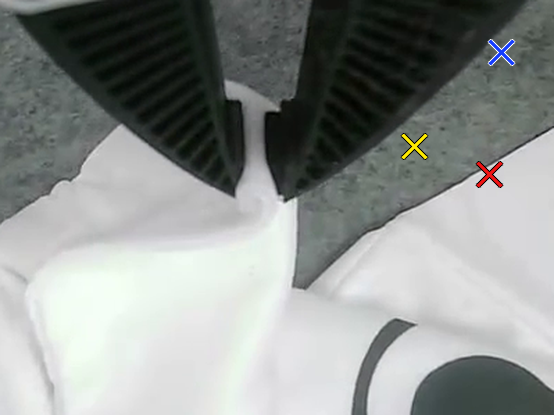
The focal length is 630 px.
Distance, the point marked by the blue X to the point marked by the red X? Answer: About 5.1 cm, straight-line.
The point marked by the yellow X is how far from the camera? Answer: Somewhere near 21.4 cm.
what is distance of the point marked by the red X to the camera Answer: It's roughly 20.8 cm from the lens.
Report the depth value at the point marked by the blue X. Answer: Somewhere near 23.3 cm.
